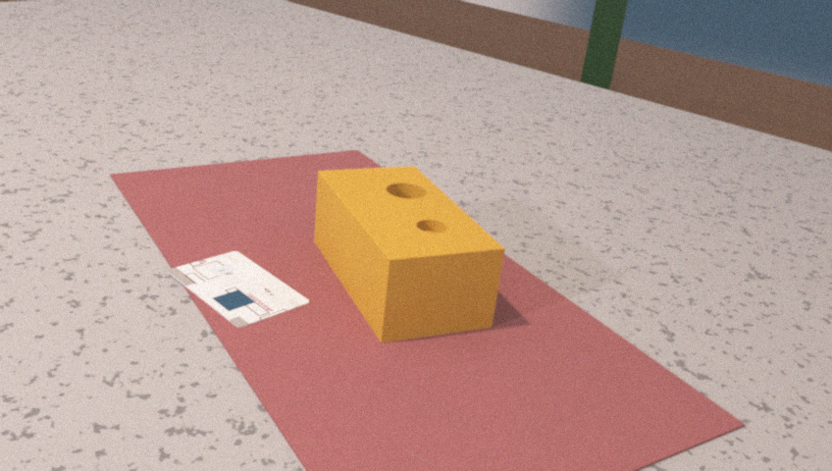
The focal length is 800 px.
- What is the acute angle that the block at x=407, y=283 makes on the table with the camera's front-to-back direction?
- About 26°
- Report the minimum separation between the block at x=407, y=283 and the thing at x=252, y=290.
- About 2.8 centimeters
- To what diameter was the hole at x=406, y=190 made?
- About 2.8 centimeters
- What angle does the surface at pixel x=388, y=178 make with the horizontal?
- About 0°
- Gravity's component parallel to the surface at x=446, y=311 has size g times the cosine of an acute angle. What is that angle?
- About 0°
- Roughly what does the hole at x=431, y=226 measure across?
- About 2.0 centimeters
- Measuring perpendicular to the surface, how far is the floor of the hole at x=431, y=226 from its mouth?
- About 0.8 centimeters
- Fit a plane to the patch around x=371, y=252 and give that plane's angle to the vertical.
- About 0°
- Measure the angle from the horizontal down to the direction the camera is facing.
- About 25°
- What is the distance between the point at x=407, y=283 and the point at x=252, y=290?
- About 11.2 centimeters
